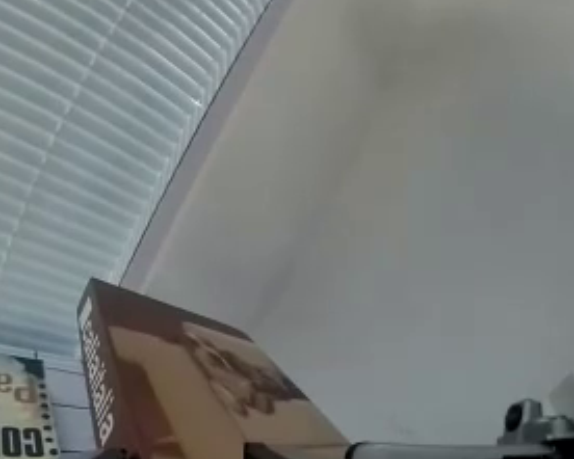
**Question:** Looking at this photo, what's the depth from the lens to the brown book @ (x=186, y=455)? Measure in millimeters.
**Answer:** approx. 85 mm

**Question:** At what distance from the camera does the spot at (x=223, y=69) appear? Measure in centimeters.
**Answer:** approx. 41.7 cm

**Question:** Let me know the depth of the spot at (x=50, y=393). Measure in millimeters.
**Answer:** approx. 240 mm

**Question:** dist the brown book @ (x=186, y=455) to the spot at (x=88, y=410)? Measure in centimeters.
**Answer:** approx. 28.3 cm

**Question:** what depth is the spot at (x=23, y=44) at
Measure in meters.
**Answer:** approx. 0.253 m

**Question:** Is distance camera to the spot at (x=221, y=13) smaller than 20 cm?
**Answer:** no

